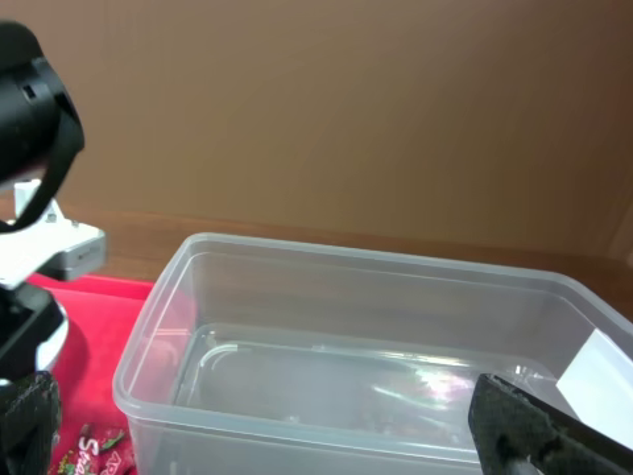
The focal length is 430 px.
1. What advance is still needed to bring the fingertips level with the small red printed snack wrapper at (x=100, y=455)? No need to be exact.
0.11m
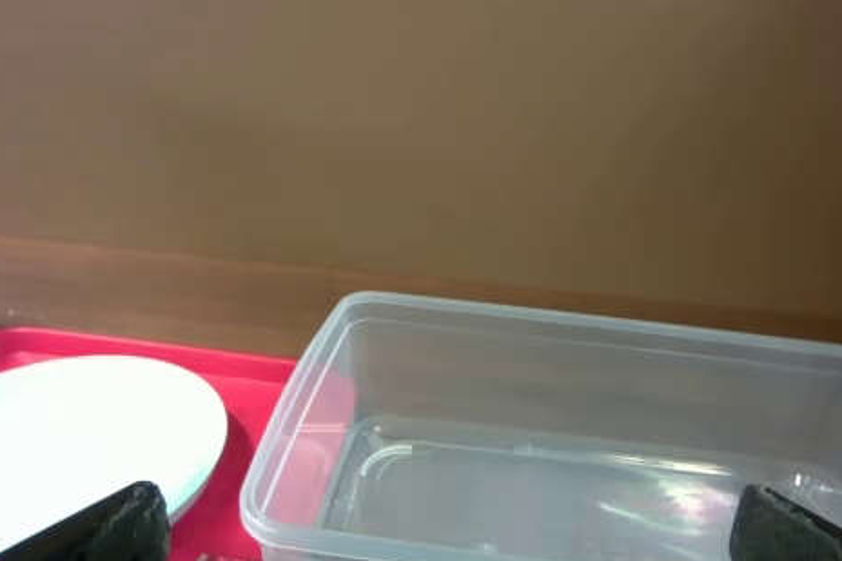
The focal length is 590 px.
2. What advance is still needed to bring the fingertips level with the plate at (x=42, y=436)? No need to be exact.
0.21m
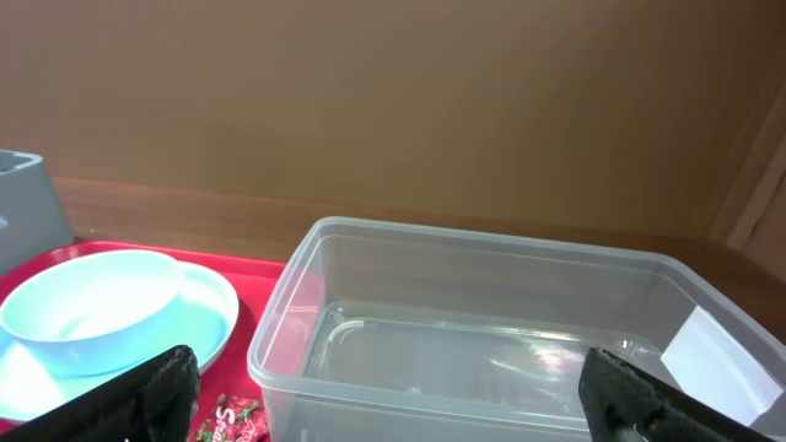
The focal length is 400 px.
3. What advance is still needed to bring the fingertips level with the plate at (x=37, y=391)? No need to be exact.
0.13m
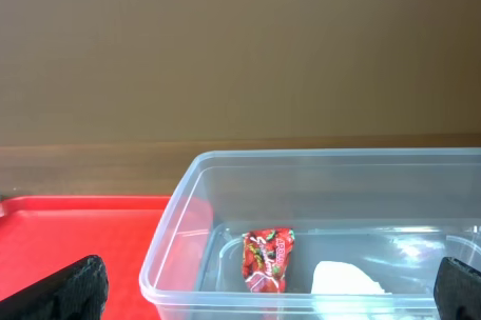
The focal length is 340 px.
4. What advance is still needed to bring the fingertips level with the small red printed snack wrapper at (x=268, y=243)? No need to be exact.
0.21m
